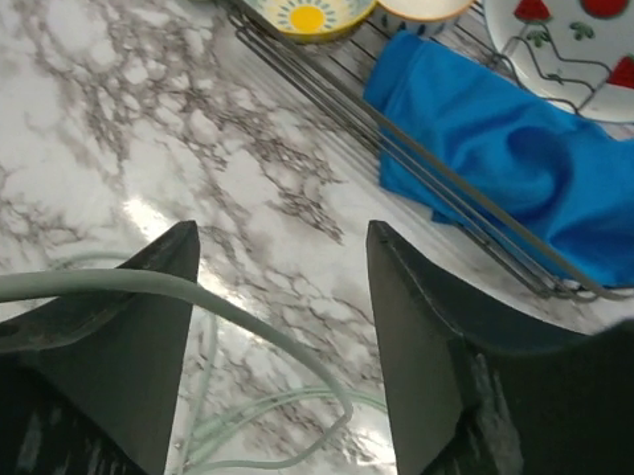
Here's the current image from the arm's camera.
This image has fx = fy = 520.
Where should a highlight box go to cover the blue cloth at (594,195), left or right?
Right.
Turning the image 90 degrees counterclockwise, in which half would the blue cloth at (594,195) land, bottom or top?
Top.
